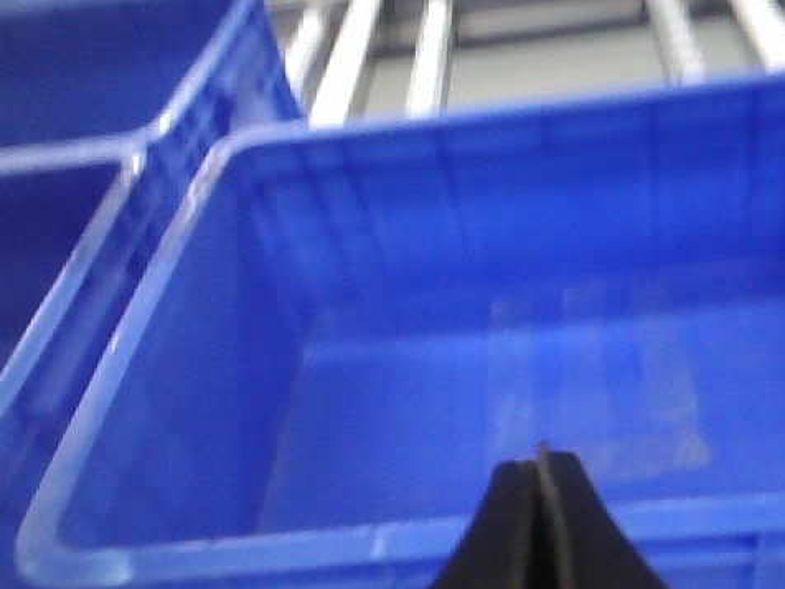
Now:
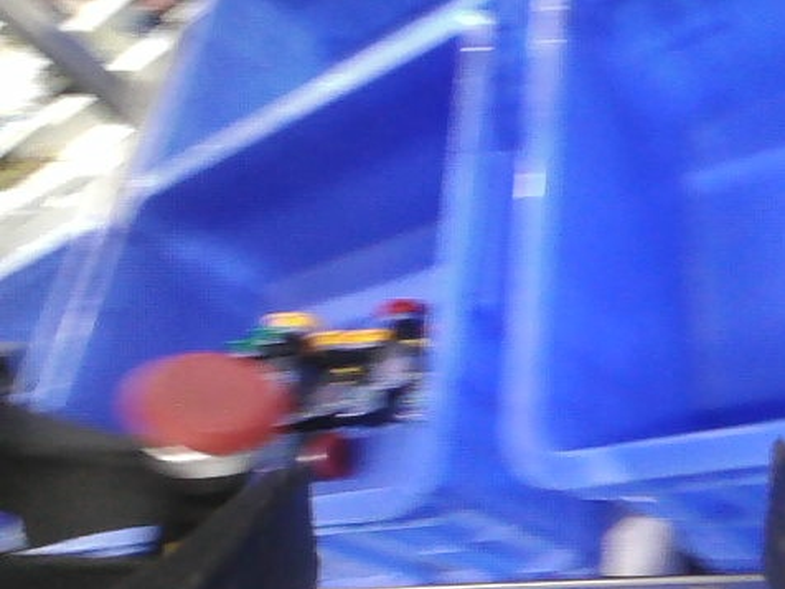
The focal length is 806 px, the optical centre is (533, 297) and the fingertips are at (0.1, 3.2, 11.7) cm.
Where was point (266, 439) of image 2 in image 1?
out of view
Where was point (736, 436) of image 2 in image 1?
[259, 547]
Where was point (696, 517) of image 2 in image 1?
out of view
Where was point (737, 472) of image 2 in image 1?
[245, 583]
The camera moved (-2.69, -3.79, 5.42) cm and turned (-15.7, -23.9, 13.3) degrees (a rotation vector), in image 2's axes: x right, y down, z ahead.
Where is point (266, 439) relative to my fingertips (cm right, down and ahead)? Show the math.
Match in image 1: out of view, so can't triangulate
Depth ≈ 21.4 cm
Right of the camera = (x − centre x) × depth / focal length = (266 − 533) × 21.4 / 806 = -7.1 cm
Down from the camera = (y − centre y) × depth / focal length = (439 − 297) × 21.4 / 806 = 3.8 cm
Offset = (right, down, depth) − fingertips = (-7.1, 3.8, 21.4) − (0.1, 3.2, 11.7) = (-7.2, 0.6, 9.7) cm
Between the fingers? no
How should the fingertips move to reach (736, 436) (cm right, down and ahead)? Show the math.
Match in image 1: (259, 547)
Lens distortion: small
With the camera's turn undone = (259, 547) rotated by (15.7, 23.9, -13.3) degrees = (643, 326)
Shift in y = 326 − 436 = -110 px
Pixels from centre = 326 − 297 = 29 px
Depth = (focal length × move down − pixels from centre × move ahead) / shift = (806 × (-3.79) − 29 × 5.42) / (-110) = (-3054.74 − 157.18) / (-110) = -3211.92 / (-110) = 29.2 cm
Right of the camera = (x − centre x) × depth / focal length = (736 − 533) × 29.2 / 806 = 7.4 cm
Down from the camera = (y − centre y) × depth / focal length = (436 − 297) × 29.2 / 806 = 5.0 cm
Offset = (right, down, depth) − fingertips = (7.4, 5.0, 29.2) − (0.1, 3.2, 11.7) = (7.3, 1.8, 17.5) cm
Between the fingers? no
